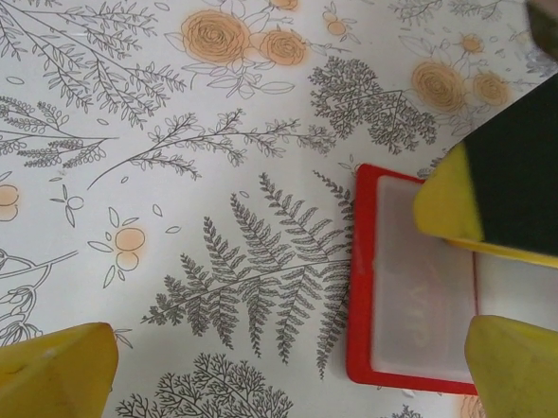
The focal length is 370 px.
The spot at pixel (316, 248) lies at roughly 18.8 centimetres from the camera.
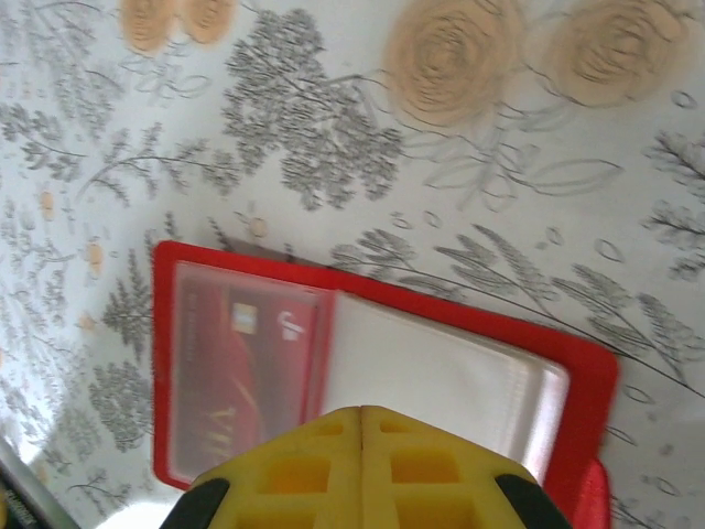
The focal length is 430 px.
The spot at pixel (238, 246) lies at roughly 17.6 centimetres from the camera.
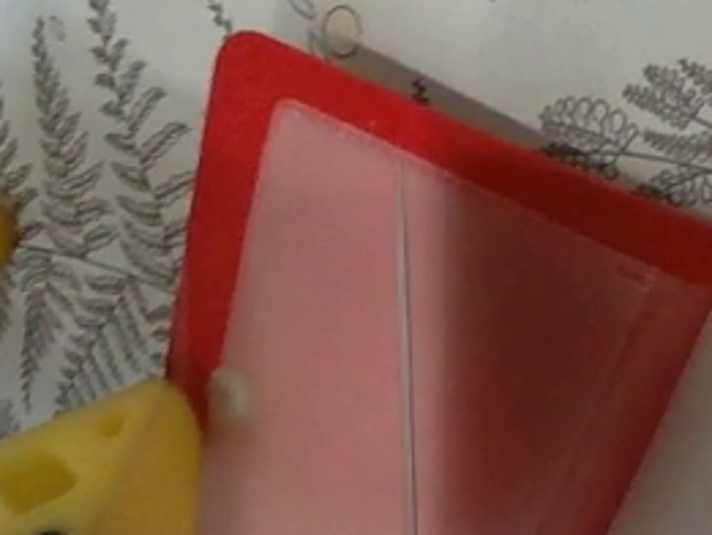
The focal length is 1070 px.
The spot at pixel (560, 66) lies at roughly 13.5 centimetres from the camera.
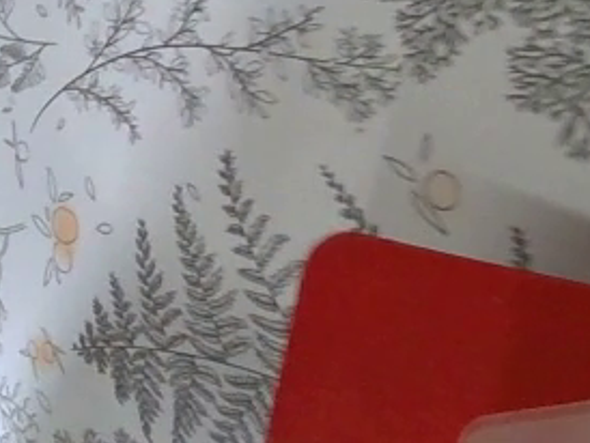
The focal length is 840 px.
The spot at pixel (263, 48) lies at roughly 18.5 centimetres from the camera.
